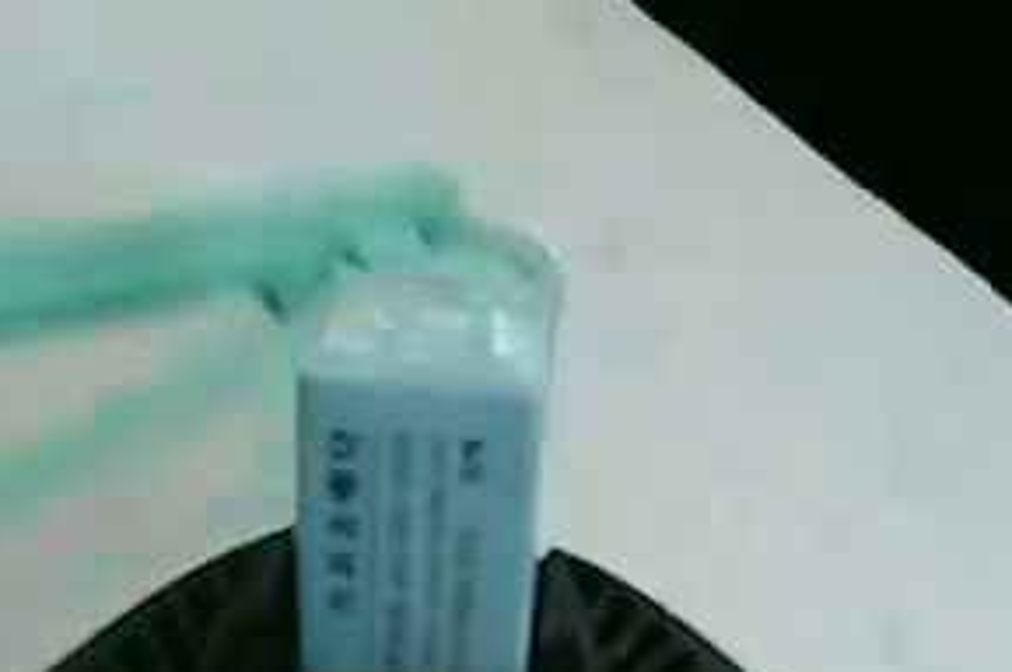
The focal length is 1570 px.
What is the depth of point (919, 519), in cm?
46.3
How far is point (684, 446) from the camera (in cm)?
45.0
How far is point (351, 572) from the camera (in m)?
0.12
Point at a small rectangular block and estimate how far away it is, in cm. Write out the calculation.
Pixel: (421, 540)
Edge pixels: (298, 652), (521, 666)
Size in the image = √((521 − 298)² + (666 − 652)²) = 223 px
True size ≈ 1.8 cm
Distance = focal length × true size ÷ size in the image = 1570 × 1.8 ÷ 223 = 12.7 cm
